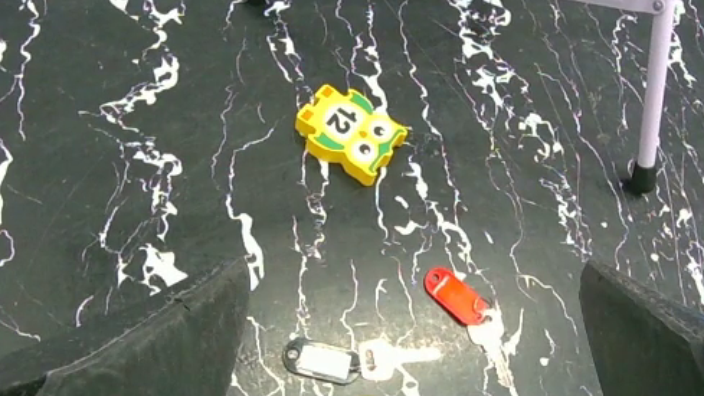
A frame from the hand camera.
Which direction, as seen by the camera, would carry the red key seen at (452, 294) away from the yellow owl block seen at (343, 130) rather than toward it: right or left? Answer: Right.
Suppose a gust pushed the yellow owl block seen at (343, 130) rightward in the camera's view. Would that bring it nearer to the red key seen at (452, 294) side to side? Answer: Yes.
